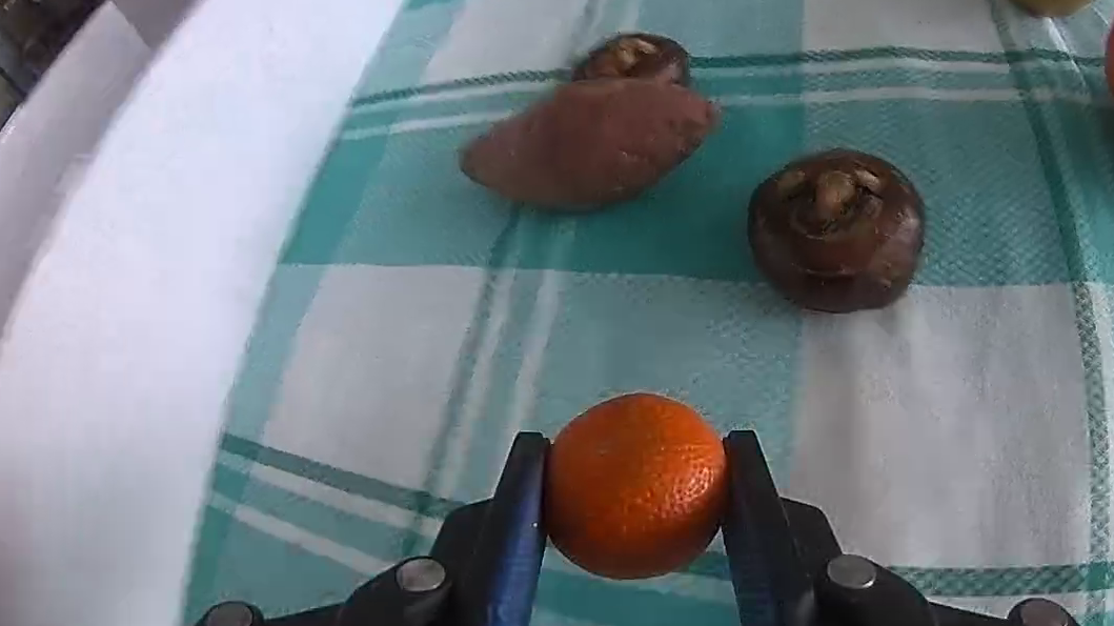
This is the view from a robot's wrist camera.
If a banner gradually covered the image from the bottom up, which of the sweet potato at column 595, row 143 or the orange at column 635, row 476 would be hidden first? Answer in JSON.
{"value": "the orange"}
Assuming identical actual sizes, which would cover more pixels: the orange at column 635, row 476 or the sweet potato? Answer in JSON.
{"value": "the orange"}
